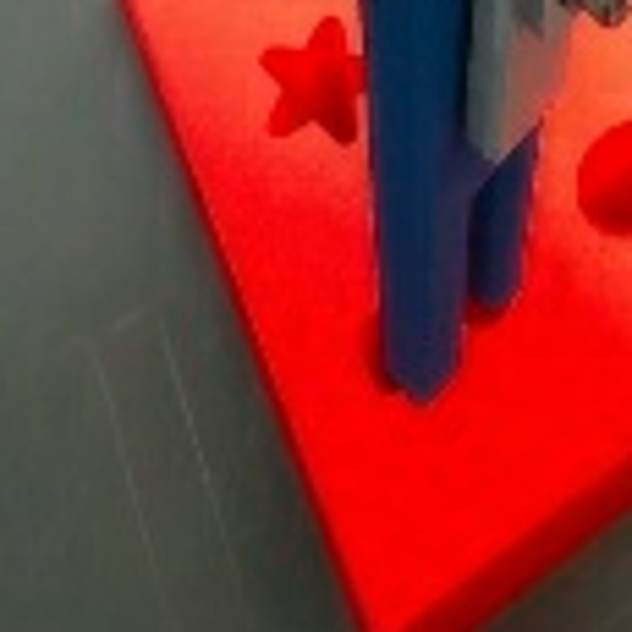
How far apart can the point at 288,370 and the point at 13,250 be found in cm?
12.8

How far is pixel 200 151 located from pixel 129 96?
8.6 centimetres

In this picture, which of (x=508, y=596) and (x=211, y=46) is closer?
(x=508, y=596)

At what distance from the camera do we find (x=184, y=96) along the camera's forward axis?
0.257m

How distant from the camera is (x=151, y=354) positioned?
0.283 m

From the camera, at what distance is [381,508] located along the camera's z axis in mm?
207

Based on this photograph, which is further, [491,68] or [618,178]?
[618,178]

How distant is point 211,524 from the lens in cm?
26.1

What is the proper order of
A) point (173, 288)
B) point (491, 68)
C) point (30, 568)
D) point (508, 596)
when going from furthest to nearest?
point (173, 288)
point (30, 568)
point (508, 596)
point (491, 68)

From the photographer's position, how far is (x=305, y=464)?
0.217 m

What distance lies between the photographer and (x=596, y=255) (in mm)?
225

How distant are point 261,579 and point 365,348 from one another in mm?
65

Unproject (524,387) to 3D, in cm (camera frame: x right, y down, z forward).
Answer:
(5.3, 1.3, 21.4)

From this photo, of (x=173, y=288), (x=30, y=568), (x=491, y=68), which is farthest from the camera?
(x=173, y=288)

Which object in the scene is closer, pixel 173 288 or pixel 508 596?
pixel 508 596

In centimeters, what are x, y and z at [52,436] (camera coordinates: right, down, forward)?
(-8.0, 2.7, 27.7)

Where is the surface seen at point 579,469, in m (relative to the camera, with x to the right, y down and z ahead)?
(0.064, 0.028, 0.205)

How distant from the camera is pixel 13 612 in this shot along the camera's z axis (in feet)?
0.846

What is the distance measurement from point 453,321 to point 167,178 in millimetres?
157

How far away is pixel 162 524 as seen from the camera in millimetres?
263

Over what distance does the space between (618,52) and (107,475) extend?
0.182 m

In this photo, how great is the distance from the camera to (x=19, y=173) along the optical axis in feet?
1.034

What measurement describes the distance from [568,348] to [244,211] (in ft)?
0.301
